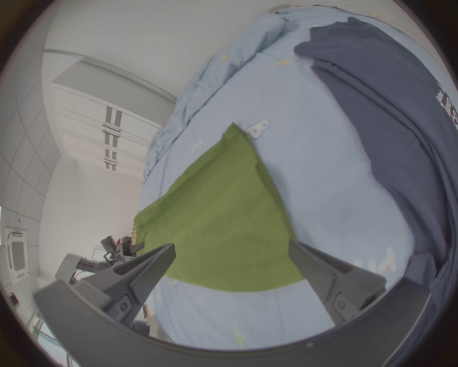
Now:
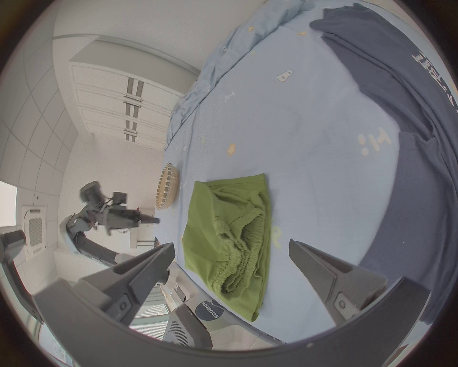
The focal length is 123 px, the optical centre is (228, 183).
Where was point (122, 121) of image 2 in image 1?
[102, 149]
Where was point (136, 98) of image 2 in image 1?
[114, 128]
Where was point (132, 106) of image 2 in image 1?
[111, 135]
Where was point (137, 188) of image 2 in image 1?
[117, 219]
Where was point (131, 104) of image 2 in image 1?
[109, 133]
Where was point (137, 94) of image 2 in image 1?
[115, 124]
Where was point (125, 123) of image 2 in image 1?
[105, 152]
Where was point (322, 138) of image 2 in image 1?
hidden
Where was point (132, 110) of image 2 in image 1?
[111, 140]
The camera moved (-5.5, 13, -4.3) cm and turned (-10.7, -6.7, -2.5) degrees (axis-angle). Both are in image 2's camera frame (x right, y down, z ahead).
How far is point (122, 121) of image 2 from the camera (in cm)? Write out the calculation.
Match in image 1: (102, 149)
Lens distortion: too large to triangulate
Estimated depth ≈ 140.7 cm
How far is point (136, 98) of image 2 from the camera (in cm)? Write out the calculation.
Match in image 1: (114, 128)
Lens distortion: too large to triangulate
Estimated depth ≈ 107.4 cm
